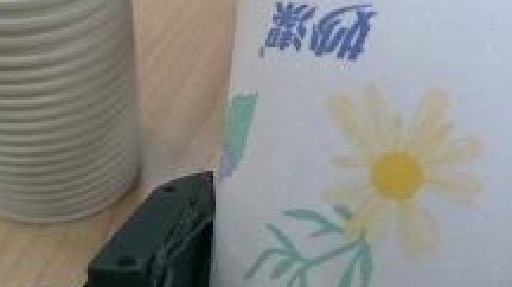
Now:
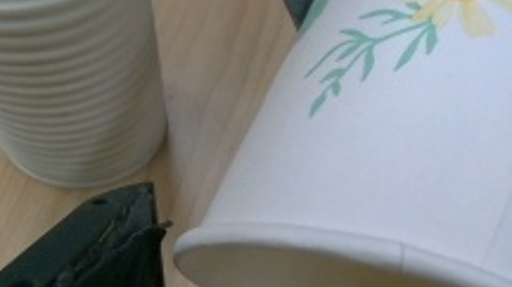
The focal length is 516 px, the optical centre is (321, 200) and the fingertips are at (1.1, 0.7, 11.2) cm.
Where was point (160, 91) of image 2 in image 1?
[135, 126]
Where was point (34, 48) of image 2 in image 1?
[0, 50]
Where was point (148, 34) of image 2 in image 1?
[127, 58]
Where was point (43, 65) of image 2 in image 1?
[9, 71]
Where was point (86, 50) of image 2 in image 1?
[58, 61]
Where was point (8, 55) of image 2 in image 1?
out of view
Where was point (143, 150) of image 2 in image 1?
[111, 187]
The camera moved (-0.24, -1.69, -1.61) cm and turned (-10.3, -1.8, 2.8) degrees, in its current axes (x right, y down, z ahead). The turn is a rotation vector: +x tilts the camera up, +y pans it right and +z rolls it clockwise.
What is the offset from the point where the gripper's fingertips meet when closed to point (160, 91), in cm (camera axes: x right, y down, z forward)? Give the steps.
In image 1: (135, 126)
Lens distortion: small
Without the rotation = (135, 126) rotated by (10.3, 1.8, -2.8) degrees = (140, 38)
Parallax in y = 38 − 91 = -53 px
Pixels from centre = 38 − 200 = -162 px
Depth = (focal length × move down − pixels from centre × move ahead) ÷ parallax = (516 × (-1.69) − (-162) × (-1.61)) ÷ (-53) = (-872.04 − 260.82) ÷ (-53) = -1132.86 ÷ (-53) = 21.4 cm
Right of the camera = (x − centre x) × depth ÷ focal length = (160 − 321) × 21.4 ÷ 516 = -6.7 cm
Down from the camera = (y − centre y) × depth ÷ focal length = (91 − 200) × 21.4 ÷ 516 = -4.5 cm
Offset = (right, down, depth) − fingertips = (-6.7, -4.5, 21.4) − (1.1, 0.7, 11.2) = (-7.8, -5.2, 10.2) cm
Between the fingers? no
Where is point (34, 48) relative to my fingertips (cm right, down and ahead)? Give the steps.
In image 1: (0, 50)
Lens distortion: small
Without the rotation = (0, 50) rotated by (10.3, 1.8, -2.8) degrees = (-9, -36)
Parallax in y = -36 − 48 = -84 px
Pixels from centre = -36 − 200 = -236 px
Depth = (focal length × move down − pixels from centre × move ahead) ÷ parallax = (516 × (-1.69) − (-236) × (-1.61)) ÷ (-84) = (-872.04 − 379.96) ÷ (-84) = -1252 ÷ (-84) = 14.9 cm
Right of the camera = (x − centre x) × depth ÷ focal length = (34 − 321) × 14.9 ÷ 516 = -8.3 cm
Down from the camera = (y − centre y) × depth ÷ focal length = (48 − 200) × 14.9 ÷ 516 = -4.4 cm
Offset = (right, down, depth) − fingertips = (-8.3, -4.4, 14.9) − (1.1, 0.7, 11.2) = (-9.4, -5.1, 3.7) cm
Between the fingers? no
